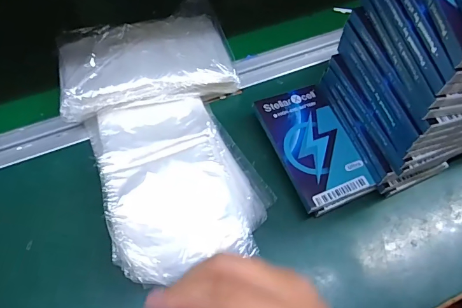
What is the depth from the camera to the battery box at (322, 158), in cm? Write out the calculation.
Edge pixels: (286, 92), (345, 203)
Physical size parallel to the image plane ≈ 13.1 cm
Size in pixels = √((345 − 286)² + (203 − 92)²) = 126 px
Focal length ≈ 360 px
Depth = focal length × physical size / size in pixels = 360 × 13.1 / 126 = 37.4 cm
